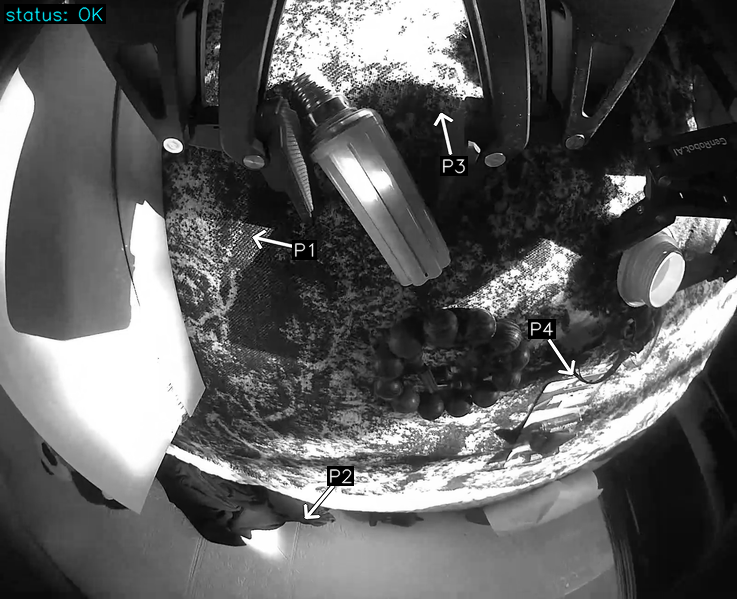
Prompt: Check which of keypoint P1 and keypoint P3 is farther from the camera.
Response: keypoint P1

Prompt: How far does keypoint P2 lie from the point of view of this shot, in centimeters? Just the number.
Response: 33.8

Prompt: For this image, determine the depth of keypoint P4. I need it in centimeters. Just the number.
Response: 17.7

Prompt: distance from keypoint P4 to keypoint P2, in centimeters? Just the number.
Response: 44.0

